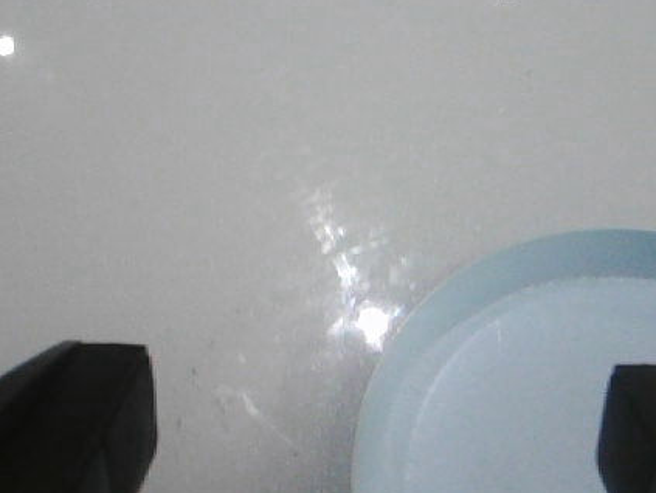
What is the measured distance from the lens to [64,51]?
41.9 centimetres

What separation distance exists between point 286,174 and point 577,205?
0.129 metres

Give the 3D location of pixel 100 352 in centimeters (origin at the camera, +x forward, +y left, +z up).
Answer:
(10.4, 3.0, -1.4)

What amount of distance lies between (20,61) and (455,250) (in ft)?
0.855

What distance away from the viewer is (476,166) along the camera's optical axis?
33.4cm

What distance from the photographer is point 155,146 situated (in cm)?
36.7

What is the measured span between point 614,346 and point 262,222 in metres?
0.152

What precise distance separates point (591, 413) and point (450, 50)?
20.0cm

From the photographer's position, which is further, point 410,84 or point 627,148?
point 410,84

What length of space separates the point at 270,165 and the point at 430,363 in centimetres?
12.5

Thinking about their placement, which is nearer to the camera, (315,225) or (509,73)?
(315,225)

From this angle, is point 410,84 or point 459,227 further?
point 410,84

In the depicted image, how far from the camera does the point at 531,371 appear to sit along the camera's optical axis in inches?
10.79

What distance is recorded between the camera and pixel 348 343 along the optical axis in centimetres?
29.1

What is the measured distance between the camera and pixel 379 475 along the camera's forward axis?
0.259 m

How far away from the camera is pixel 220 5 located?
1.401 ft

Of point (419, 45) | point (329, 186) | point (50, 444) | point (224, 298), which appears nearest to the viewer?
point (50, 444)

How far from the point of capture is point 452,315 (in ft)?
0.952

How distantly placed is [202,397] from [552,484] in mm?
128

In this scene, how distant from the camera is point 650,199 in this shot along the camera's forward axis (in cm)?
31.2

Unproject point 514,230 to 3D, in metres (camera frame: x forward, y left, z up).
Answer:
(0.312, -0.077, 0.007)

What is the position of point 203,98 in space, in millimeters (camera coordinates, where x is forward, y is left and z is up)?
(383, 61, 74)

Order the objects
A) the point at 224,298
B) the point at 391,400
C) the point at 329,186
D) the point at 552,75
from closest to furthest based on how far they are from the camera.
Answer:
the point at 391,400 < the point at 224,298 < the point at 329,186 < the point at 552,75
